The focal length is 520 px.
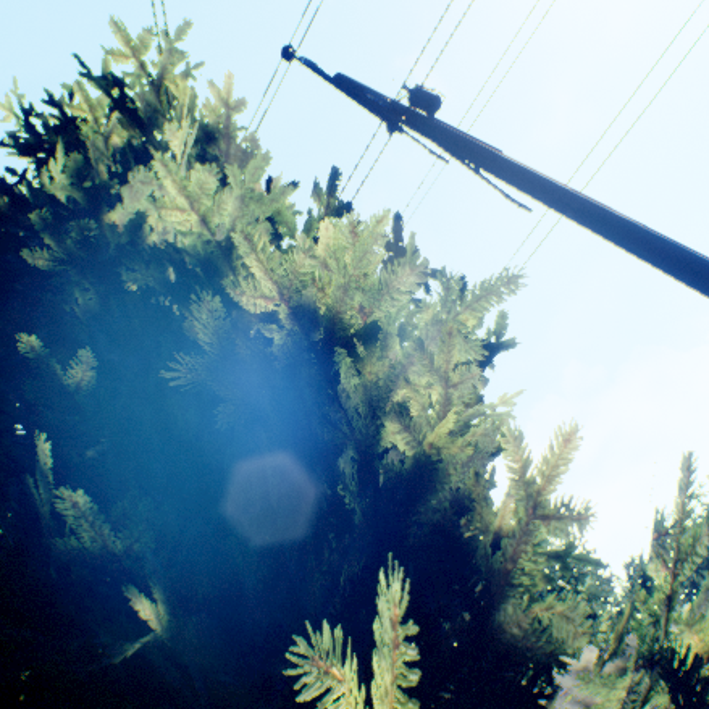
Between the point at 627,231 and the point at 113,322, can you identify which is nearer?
the point at 113,322

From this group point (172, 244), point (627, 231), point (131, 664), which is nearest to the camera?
point (131, 664)

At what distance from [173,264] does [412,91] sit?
16.0 feet

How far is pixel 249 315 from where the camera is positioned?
7.86 feet

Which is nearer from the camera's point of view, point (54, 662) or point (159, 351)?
point (54, 662)

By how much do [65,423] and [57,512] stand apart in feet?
0.96

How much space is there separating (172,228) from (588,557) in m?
3.08

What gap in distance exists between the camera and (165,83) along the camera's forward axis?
4186 millimetres

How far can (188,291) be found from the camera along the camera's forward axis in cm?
217

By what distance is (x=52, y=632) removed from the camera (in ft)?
5.14

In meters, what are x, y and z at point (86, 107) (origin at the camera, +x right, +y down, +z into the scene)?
(-2.29, -2.11, 4.40)

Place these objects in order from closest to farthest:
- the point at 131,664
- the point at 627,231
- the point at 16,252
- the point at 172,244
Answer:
the point at 131,664
the point at 172,244
the point at 16,252
the point at 627,231

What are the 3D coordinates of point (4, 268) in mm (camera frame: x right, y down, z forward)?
(-2317, -567, 3385)

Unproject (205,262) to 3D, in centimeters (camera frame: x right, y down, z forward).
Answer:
(-68, -42, 235)

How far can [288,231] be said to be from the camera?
2934mm

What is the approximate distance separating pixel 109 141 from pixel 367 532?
13.8ft

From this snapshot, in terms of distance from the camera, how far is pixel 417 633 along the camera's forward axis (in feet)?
6.01

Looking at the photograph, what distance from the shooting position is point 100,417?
1819 mm

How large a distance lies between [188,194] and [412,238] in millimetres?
1549

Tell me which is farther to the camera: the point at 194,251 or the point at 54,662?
the point at 194,251

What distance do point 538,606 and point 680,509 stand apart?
1.93 ft

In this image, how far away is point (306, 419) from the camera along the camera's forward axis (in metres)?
1.80

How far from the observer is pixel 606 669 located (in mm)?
2213
